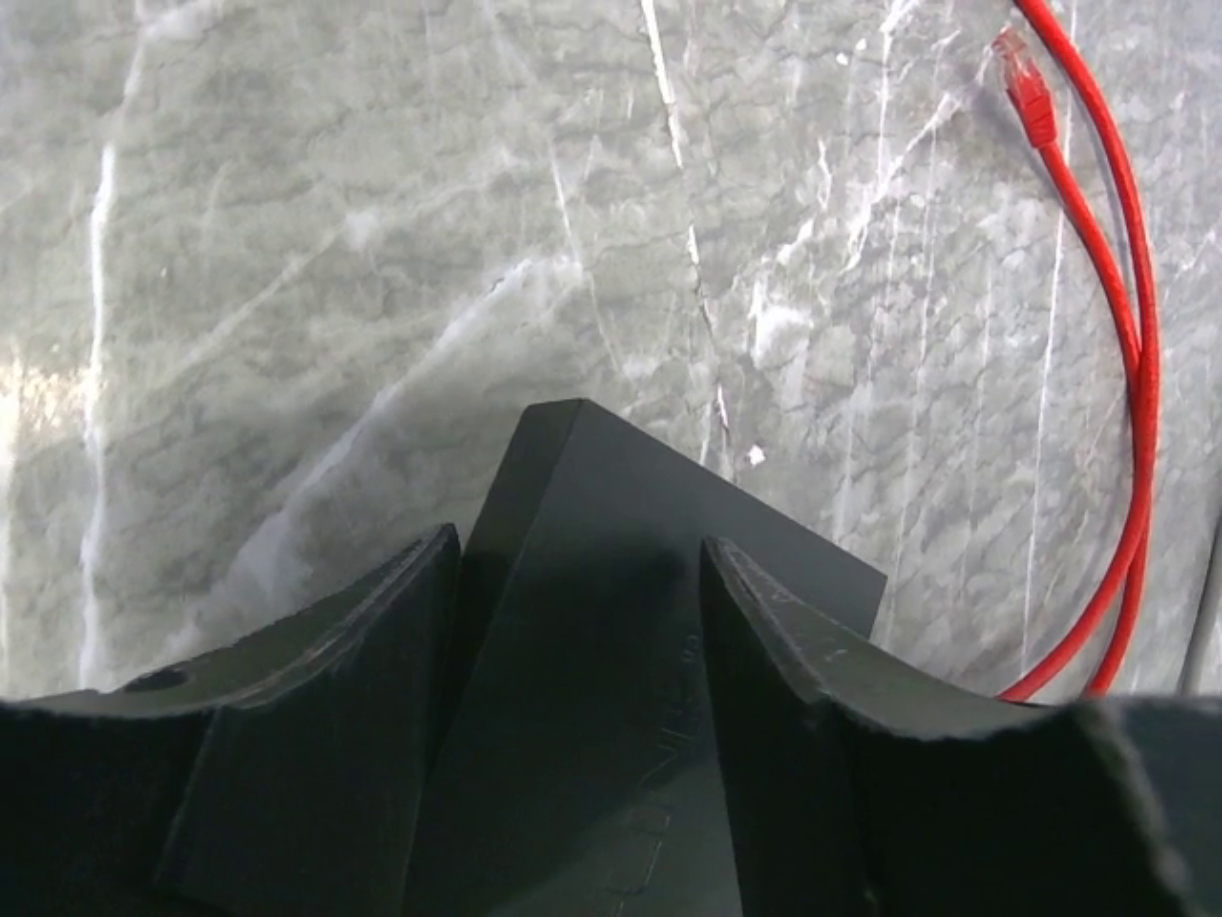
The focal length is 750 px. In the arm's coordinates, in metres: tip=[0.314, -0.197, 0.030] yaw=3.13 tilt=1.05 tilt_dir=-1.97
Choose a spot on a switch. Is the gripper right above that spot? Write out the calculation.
Switch: at (631, 631)
Going straight down, the gripper lands at: (578, 552)
Offset right in the picture: about 0.009 m
Offset up in the picture: about -0.016 m
Picture right, in the arm's axes = (cos(yaw), sin(yaw)) = (cos(3.13), sin(3.13)) = (-1.000, 0.012)
Picture up, in the arm's axes = (-sin(yaw), cos(yaw)) = (-0.012, -1.000)
Move = offset right * picture right + offset up * picture up = 0.009 * (-1.000, 0.012) + (-0.016) * (-0.012, -1.000) = (-0.009, 0.016) m
Goal = tip + move = (0.314, -0.197) + (-0.009, 0.016) = (0.305, -0.181) m
Length of the move = sqrt((-0.009)^2 + 0.016^2) = 0.018 m
Lined up (within 0.02 m)? 0.018 < 0.02, so yes
